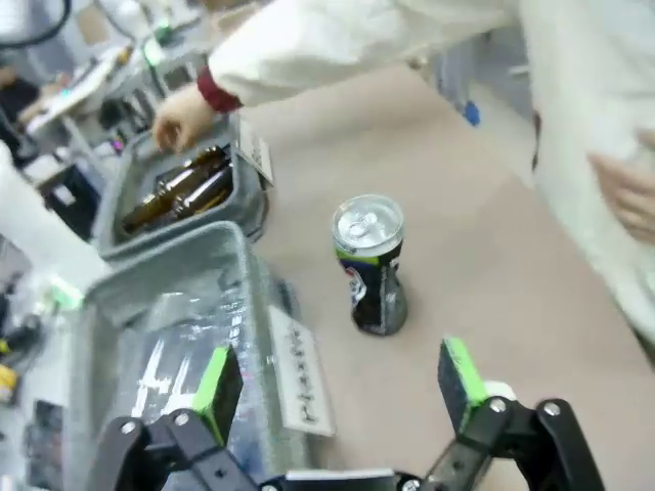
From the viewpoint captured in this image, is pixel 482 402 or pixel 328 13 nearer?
pixel 482 402

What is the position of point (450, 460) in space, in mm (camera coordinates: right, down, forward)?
(29, 50, 77)

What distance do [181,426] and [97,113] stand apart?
88.54 inches

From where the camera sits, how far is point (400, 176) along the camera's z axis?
1.590ft

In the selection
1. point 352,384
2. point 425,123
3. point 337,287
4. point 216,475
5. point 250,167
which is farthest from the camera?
point 425,123

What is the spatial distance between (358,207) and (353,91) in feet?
1.513

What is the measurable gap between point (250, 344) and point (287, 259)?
0.642ft

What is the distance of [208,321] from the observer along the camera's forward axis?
1.285 ft

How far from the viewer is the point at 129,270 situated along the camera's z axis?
13.96 inches

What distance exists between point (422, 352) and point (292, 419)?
0.142 meters

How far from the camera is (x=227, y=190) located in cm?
49.7

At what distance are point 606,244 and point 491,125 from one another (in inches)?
70.89

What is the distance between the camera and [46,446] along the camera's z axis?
1.256ft

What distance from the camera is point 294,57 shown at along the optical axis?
371 mm

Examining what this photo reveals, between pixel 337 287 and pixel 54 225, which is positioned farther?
pixel 54 225

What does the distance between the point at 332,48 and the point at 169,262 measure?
0.291 meters

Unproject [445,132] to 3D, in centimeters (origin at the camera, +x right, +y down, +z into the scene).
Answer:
(17.7, -18.3, 52.2)

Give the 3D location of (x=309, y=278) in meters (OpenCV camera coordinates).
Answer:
(-0.021, 0.028, 0.416)

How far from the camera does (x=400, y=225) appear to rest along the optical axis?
0.266 m

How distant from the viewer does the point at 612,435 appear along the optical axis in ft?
0.752

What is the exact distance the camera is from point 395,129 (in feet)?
1.812

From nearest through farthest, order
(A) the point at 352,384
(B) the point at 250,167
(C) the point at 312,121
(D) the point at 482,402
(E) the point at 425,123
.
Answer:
(D) the point at 482,402
(A) the point at 352,384
(B) the point at 250,167
(E) the point at 425,123
(C) the point at 312,121

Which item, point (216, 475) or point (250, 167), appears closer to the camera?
point (216, 475)
